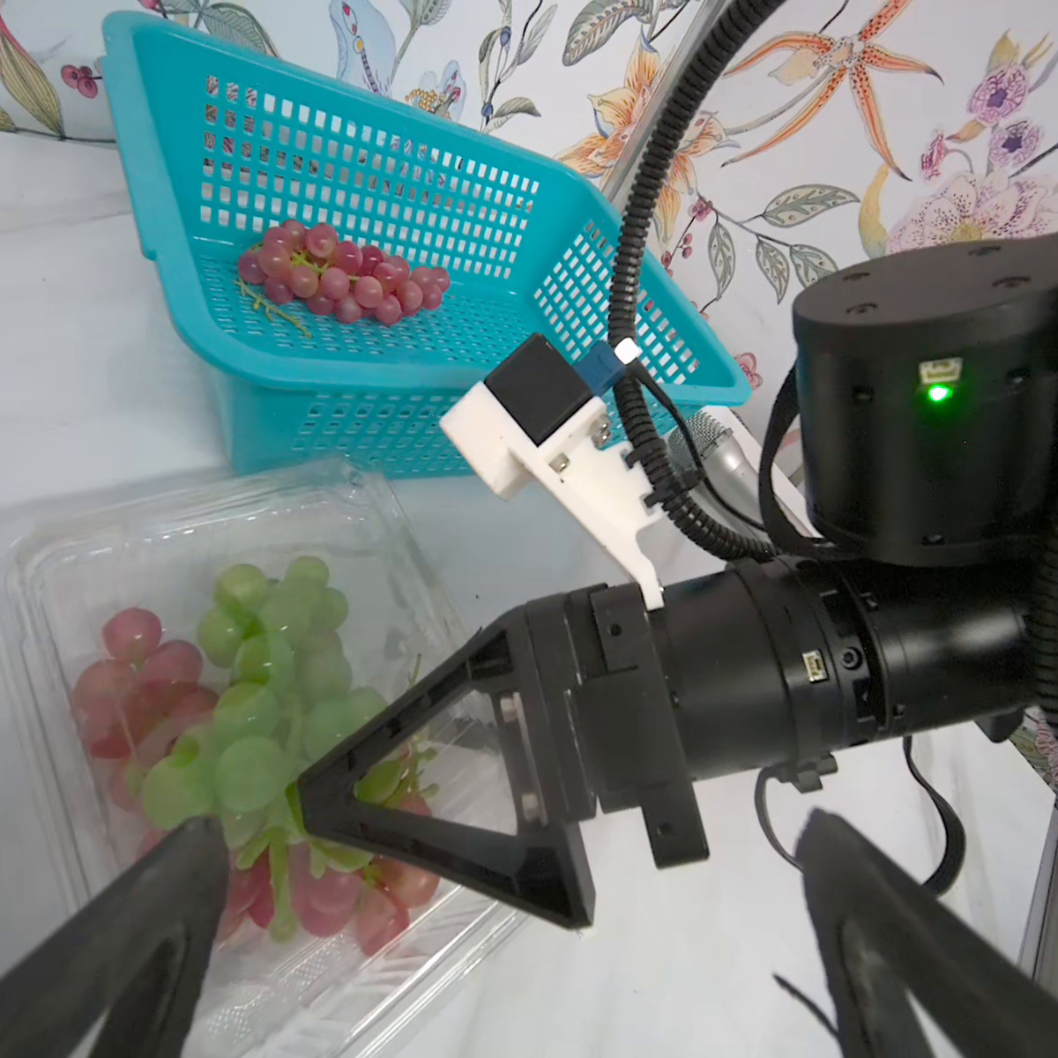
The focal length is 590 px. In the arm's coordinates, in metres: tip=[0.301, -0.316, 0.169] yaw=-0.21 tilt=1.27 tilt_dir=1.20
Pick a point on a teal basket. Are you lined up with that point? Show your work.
Teal basket: at (250, 145)
Spot straight below the gripper: (299, 991)
Gap right in the picture ≈ -0.142 m
Gap up in the picture ≈ 0.379 m
Picture right, in the arm's axes = (cos(yaw), sin(yaw)) = (cos(-0.21), sin(-0.21)) = (0.978, -0.208)
Picture up, in the arm's axes = (-sin(yaw), cos(yaw)) = (0.208, 0.978)
Move = gap right × picture right + gap up × picture up = -0.142 × (0.978, -0.208) + 0.379 × (0.208, 0.978) = (-0.060, 0.400) m
Goal = tip + move = (0.301, -0.316) + (-0.060, 0.400) = (0.241, 0.084) m
Distance to move = √((-0.060)² + 0.400²) = 0.404 m
Lined up (within 0.02 m)? 0.404 ≥ 0.02, so no
